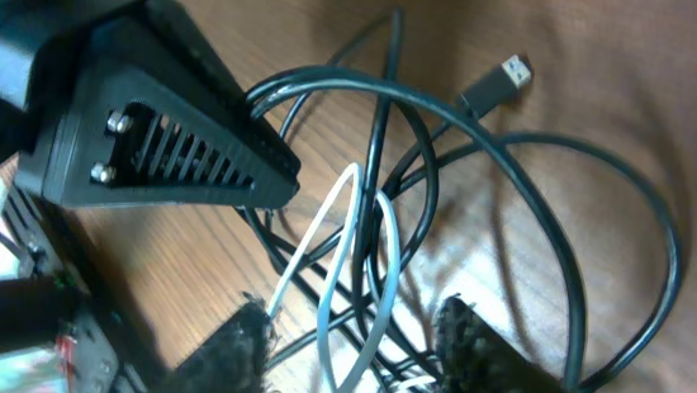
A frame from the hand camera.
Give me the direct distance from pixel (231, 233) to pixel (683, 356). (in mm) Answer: 251
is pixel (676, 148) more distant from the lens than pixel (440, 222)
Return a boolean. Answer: False
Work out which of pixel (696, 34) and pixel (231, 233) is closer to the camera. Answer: pixel (696, 34)
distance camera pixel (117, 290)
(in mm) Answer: 366
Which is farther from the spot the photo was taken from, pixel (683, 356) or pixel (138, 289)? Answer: pixel (138, 289)
